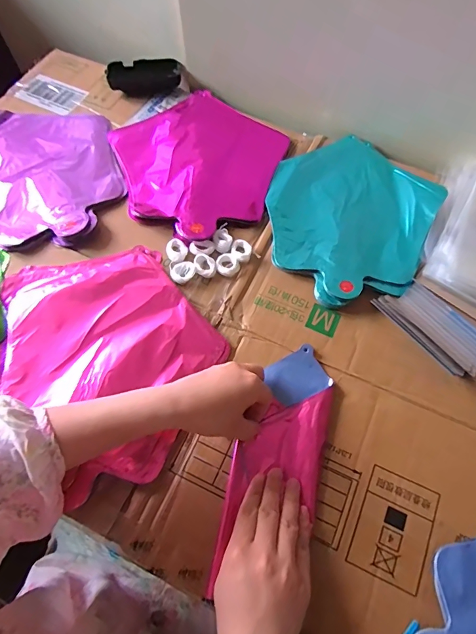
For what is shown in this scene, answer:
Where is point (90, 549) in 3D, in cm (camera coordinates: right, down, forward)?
(-18.9, 29.7, 49.6)

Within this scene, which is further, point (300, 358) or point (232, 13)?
point (232, 13)

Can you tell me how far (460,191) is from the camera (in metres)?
0.511

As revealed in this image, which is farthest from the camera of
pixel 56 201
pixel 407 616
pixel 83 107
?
pixel 83 107

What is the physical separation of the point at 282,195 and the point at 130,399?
34.1 centimetres

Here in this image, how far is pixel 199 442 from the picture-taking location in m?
0.395

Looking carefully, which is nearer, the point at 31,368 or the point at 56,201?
the point at 31,368

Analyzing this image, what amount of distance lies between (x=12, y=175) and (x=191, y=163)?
242mm

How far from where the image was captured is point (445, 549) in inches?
13.80

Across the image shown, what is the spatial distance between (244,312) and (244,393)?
0.128 m

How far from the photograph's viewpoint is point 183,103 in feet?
1.997

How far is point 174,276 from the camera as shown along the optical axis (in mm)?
465

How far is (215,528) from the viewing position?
365mm

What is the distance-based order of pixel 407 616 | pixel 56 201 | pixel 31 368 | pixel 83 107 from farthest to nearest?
1. pixel 83 107
2. pixel 56 201
3. pixel 31 368
4. pixel 407 616

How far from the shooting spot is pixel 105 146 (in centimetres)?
56.1

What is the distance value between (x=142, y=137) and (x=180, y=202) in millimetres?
143

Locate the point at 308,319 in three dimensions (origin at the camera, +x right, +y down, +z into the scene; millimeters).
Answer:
(81, 3, 447)

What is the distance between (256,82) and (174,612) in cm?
73.5

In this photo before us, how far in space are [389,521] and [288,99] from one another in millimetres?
601

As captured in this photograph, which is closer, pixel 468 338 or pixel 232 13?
pixel 468 338

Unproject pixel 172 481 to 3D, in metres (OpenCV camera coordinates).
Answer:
(-0.064, 0.161, 0.381)

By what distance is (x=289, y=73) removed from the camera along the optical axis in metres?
0.601

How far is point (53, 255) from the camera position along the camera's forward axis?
1.587 feet
